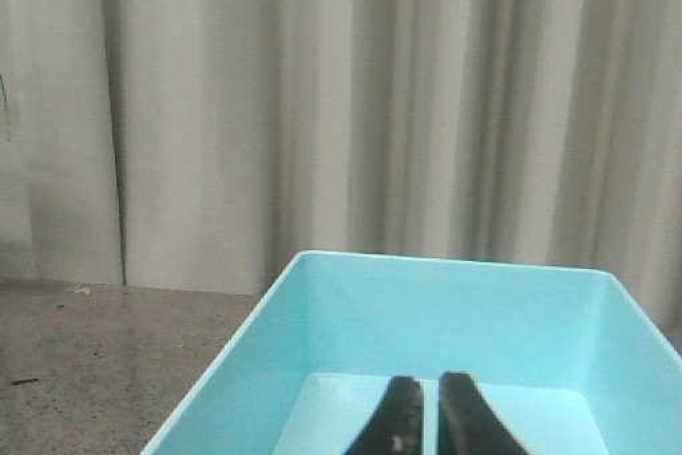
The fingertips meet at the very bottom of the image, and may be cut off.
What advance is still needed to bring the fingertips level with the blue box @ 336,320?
36.5 centimeters.
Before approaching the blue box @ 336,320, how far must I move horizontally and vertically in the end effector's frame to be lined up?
Left 6.6 centimeters and down 14.5 centimeters.
